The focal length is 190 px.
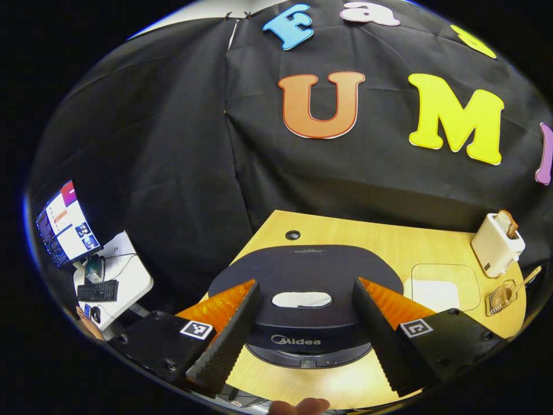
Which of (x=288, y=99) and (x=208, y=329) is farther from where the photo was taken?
(x=288, y=99)

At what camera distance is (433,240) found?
439 millimetres

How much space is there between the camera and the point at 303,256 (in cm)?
20.0

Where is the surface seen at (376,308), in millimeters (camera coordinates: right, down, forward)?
(59, 72, 84)

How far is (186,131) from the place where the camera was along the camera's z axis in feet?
2.138

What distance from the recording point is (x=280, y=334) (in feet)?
0.348

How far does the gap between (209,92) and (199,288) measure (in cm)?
118.7

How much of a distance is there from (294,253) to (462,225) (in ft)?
2.218

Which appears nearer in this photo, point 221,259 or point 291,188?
point 291,188

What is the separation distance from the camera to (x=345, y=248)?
20.1 centimetres

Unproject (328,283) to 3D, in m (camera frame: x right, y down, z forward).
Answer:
(0.045, 0.079, 0.148)

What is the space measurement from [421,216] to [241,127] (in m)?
0.838

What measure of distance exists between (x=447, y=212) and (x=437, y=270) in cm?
25.1

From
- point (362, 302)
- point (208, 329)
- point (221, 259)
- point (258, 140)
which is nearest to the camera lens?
point (208, 329)

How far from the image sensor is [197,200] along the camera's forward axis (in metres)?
0.804

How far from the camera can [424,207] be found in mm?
471

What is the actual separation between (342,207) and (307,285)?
1.872 ft

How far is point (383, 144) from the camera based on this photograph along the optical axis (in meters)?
0.459

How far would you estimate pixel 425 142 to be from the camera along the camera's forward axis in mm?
368

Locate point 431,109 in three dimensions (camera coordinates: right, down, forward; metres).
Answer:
(0.417, -0.328, 0.303)

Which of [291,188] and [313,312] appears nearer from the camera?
[313,312]

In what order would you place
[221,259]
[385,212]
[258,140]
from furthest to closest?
[221,259], [258,140], [385,212]

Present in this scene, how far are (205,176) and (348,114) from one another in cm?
65.4
